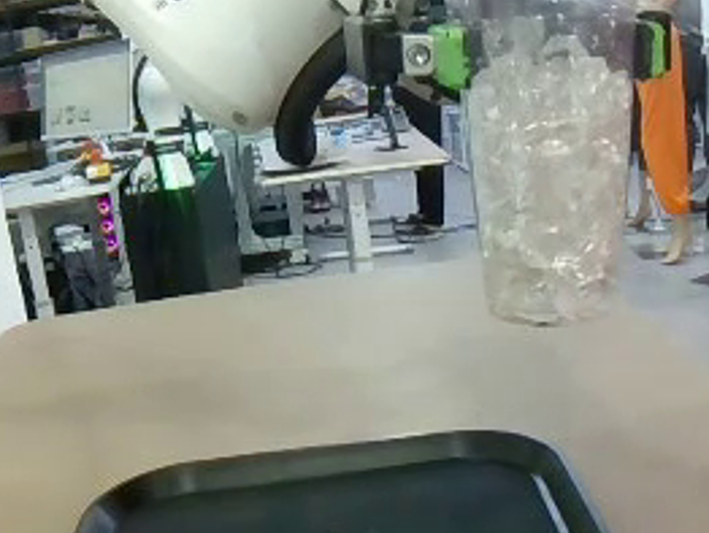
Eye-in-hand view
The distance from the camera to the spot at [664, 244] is 4.269 m.
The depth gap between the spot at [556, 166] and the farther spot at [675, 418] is 0.162 m.
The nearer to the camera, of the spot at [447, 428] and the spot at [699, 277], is the spot at [447, 428].
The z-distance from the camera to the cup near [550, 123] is 0.368 m.
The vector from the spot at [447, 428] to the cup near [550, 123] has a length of 0.258 m.
